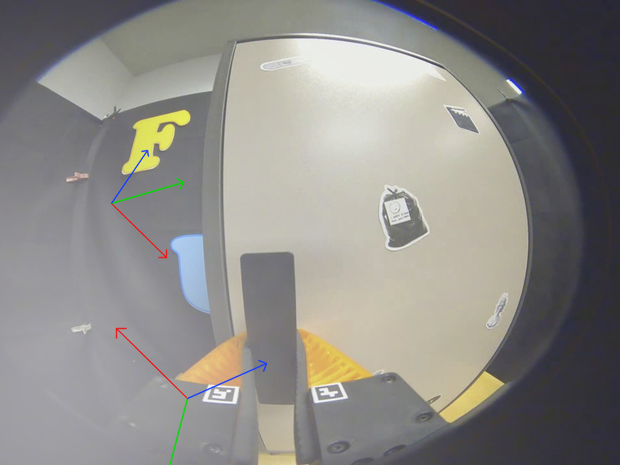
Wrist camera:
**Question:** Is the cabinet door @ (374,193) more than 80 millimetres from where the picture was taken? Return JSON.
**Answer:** {"value": true}

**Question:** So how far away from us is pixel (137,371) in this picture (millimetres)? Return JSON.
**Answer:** {"value_mm": 378}

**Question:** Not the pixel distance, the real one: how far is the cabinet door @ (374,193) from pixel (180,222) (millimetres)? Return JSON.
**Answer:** {"value_mm": 552}

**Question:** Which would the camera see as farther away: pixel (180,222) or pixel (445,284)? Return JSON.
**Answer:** {"value": "pixel (180,222)"}

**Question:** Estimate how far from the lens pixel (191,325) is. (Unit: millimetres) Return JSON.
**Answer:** {"value_mm": 517}

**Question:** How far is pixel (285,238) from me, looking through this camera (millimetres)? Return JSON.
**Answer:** {"value_mm": 158}

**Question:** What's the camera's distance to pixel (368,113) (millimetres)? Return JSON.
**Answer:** {"value_mm": 187}

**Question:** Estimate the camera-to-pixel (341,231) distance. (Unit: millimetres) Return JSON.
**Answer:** {"value_mm": 168}

